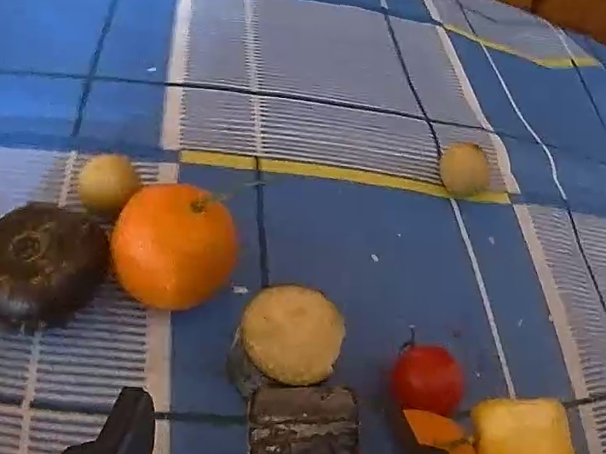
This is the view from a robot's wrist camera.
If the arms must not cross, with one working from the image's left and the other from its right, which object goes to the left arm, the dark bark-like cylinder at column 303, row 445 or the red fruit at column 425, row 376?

the dark bark-like cylinder

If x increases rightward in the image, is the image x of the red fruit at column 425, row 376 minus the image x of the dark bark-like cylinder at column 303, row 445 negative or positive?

positive

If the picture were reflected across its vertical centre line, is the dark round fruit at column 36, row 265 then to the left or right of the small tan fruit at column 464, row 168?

right

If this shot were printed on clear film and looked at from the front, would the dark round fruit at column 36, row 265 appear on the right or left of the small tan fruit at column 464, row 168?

left

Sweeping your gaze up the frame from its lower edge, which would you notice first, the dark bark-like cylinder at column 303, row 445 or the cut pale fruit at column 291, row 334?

the dark bark-like cylinder

